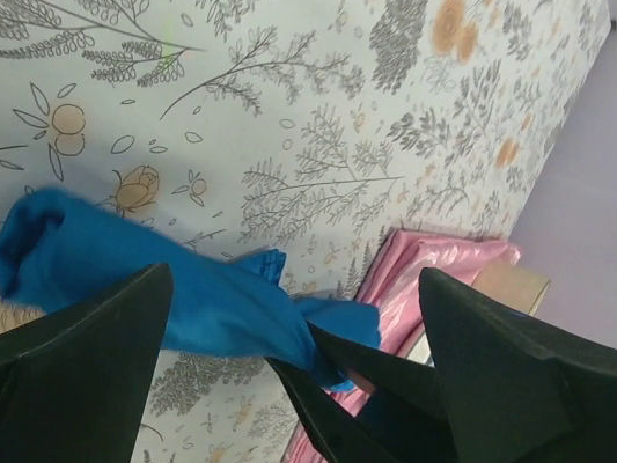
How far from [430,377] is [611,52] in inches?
29.24

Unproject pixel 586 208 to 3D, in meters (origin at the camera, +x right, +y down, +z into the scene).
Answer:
(0.442, -0.036, 0.727)

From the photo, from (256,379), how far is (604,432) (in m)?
0.269

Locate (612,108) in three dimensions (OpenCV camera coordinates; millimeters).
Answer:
(476, -193, 709)

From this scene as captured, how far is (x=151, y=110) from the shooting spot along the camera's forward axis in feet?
0.535

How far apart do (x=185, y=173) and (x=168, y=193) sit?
11mm

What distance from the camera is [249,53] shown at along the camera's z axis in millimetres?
186

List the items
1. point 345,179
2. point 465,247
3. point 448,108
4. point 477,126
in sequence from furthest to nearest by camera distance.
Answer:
1. point 465,247
2. point 477,126
3. point 448,108
4. point 345,179

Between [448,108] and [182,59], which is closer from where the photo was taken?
[182,59]

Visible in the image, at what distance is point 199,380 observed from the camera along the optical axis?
0.260 m

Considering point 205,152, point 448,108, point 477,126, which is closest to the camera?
point 205,152

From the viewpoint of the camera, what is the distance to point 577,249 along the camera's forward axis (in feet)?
2.405

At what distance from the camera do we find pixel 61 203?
0.144 meters

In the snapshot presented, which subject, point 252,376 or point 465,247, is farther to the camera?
point 465,247

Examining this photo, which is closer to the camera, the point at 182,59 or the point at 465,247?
the point at 182,59

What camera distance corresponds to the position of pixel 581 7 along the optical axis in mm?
514

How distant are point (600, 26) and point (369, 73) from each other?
54.8 cm

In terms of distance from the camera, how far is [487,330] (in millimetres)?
97

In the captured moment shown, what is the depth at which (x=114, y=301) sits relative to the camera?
0.106 metres

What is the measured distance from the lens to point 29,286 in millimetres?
140

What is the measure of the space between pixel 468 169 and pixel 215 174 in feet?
1.065

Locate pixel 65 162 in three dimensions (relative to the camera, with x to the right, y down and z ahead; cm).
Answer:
(-8.1, -2.3, 14.8)

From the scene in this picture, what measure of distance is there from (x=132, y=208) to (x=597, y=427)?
0.527 feet
